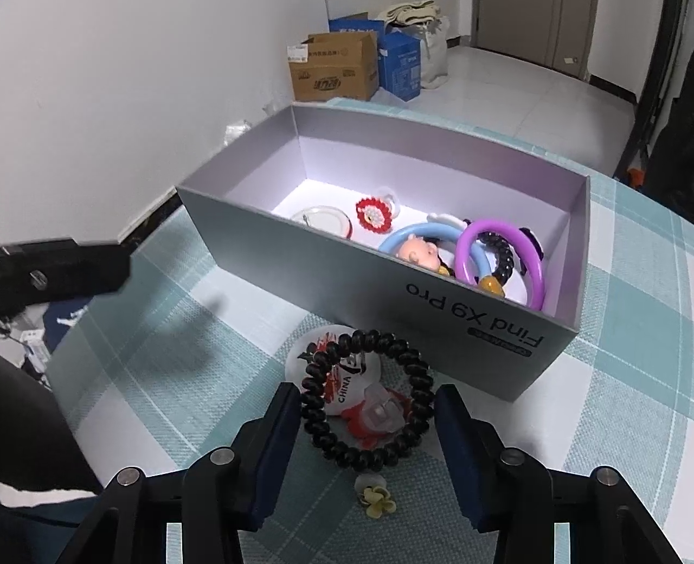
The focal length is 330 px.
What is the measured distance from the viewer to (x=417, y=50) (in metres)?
1.085

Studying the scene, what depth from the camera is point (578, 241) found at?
0.111 m

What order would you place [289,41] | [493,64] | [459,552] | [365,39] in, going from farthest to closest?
[493,64], [289,41], [365,39], [459,552]

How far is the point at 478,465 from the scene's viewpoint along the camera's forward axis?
0.068 metres

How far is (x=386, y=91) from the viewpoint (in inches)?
42.54

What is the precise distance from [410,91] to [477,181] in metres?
1.295

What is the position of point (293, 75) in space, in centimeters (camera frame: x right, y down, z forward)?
(-18.9, -69.6, 96.3)

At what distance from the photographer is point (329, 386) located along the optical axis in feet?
0.447

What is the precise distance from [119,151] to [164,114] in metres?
0.165

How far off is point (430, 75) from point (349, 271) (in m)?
1.536

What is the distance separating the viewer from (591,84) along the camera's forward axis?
1.492m

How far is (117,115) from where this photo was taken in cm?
64.7

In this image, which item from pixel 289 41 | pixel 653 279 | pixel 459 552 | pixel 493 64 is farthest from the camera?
pixel 493 64

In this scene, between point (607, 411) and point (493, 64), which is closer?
point (607, 411)

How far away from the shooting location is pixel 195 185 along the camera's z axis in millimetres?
158

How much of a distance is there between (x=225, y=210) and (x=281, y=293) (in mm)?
53

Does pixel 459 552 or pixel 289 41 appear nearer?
pixel 459 552

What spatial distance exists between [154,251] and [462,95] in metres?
1.493

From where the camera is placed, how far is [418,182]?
0.188 meters

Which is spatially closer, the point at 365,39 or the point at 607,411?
the point at 607,411

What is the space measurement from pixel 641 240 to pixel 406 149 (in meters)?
0.184

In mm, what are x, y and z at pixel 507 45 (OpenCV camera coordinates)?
(1076, -1694, 1715)

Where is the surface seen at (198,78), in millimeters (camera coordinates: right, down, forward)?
(-443, -601, 780)
